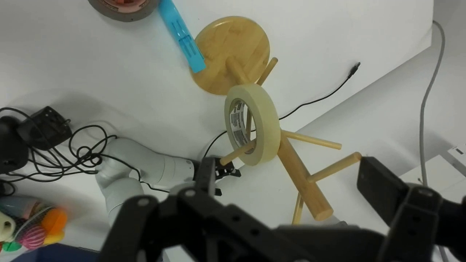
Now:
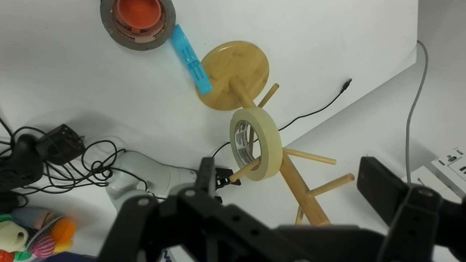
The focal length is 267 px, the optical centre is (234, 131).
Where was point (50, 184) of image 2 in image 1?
[37, 171]
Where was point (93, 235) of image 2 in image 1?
[86, 226]
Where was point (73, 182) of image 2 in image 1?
[62, 169]
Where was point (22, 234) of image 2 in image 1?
[8, 224]
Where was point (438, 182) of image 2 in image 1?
[454, 172]
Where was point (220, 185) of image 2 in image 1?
[218, 175]
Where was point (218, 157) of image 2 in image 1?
[215, 146]
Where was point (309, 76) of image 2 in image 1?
[314, 59]
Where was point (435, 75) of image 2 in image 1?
[451, 59]
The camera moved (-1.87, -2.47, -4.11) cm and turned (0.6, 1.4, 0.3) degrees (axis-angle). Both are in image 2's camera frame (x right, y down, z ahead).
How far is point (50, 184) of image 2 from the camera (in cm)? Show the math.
Match in image 1: (37, 171)
Lens distortion: small
With the camera's turn undone = (37, 171) rotated by (-0.6, -1.4, -0.3) degrees = (27, 176)
Shift in x = 27 − 50 = -23 px
Pixels from centre = 27 − 234 = -207 px
Depth = (focal length × move right − pixels from centre × move ahead) ÷ shift = (267 × (-1.87) − (-207) × (-4.11)) ÷ (-23) = (-499.29 − 850.77) ÷ (-23) = -1350.06 ÷ (-23) = 58.7 cm
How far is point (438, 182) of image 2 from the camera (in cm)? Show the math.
Match in image 1: (454, 172)
Lens distortion: small
With the camera's turn undone = (454, 172) rotated by (-0.6, -1.4, -0.3) degrees = (444, 173)
Shift in y = 173 − 182 = -9 px, too small to triangulate
Estimated depth ≈ 55.8 cm
